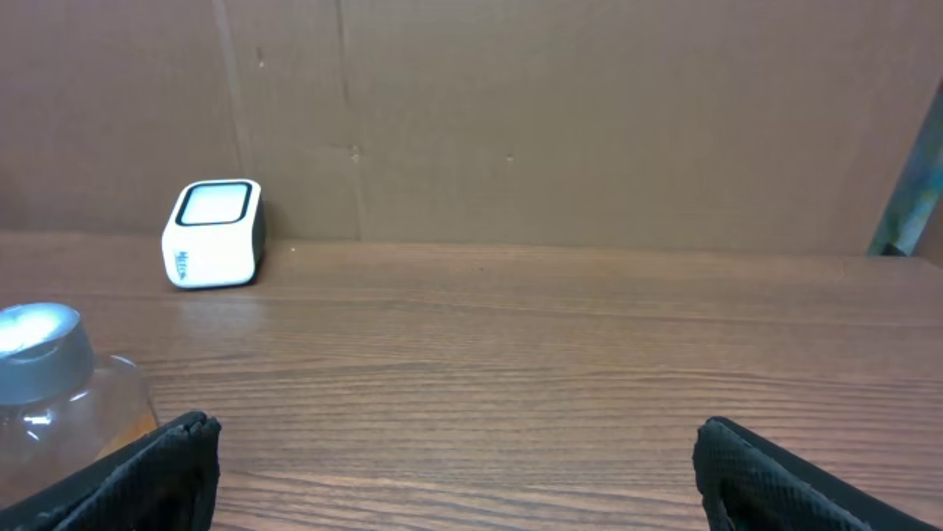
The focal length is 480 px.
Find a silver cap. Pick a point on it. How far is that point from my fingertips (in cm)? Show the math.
Where the fingertips would meet: at (466, 439), depth ≈ 9.5 cm
Silver cap: at (47, 356), depth ≈ 16.5 cm
Forward = object depth - fingertip depth = 16.5 - 9.5 = 7.0 cm
Right of the fingertips ≈ -14.6 cm
Down from the fingertips ≈ -0.3 cm
Total distance = √(forward² + right² + down²) = √(7.0² + (-14.6)² + (-0.3)²) = 16.2 cm
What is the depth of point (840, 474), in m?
0.305
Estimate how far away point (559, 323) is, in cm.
46.2
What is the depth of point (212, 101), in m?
0.582
